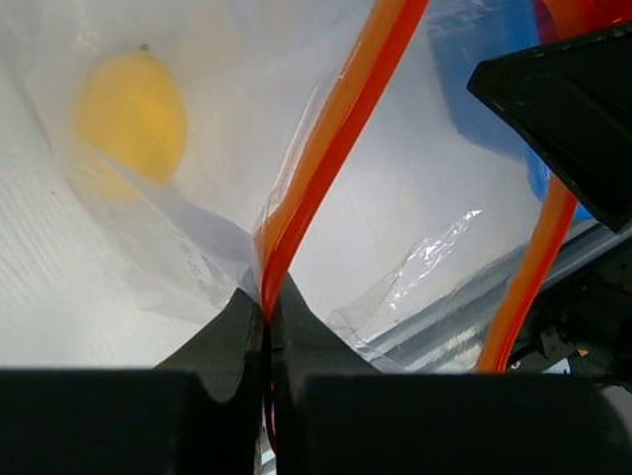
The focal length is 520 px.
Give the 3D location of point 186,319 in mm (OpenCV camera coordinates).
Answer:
(-93, 58, 368)

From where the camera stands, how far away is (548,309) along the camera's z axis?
47.4 centimetres

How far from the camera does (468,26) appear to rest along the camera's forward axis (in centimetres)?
36.9

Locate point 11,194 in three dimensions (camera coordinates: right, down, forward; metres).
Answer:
(-0.188, -0.026, 0.306)

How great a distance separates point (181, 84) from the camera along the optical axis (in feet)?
1.06

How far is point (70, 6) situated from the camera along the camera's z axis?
290 mm

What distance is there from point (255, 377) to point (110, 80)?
11.14 inches

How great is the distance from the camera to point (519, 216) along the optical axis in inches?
17.60

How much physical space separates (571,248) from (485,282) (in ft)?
0.30

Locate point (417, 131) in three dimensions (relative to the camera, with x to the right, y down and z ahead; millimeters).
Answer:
(75, -79, 391)

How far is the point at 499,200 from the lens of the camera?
1.428ft

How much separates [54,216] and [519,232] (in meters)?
0.36

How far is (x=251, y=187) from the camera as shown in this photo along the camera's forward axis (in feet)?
1.18

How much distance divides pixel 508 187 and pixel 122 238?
0.998 feet

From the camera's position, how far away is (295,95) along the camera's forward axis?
1.154ft

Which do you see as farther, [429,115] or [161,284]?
[429,115]

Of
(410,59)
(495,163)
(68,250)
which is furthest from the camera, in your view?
(495,163)

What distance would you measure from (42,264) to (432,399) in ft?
1.13

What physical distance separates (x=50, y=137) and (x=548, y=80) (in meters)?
0.27

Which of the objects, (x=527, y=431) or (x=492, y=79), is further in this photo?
(x=492, y=79)

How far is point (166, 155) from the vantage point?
33.0cm

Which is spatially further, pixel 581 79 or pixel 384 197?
pixel 384 197

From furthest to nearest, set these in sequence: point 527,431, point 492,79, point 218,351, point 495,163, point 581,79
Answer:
point 495,163 → point 492,79 → point 581,79 → point 218,351 → point 527,431
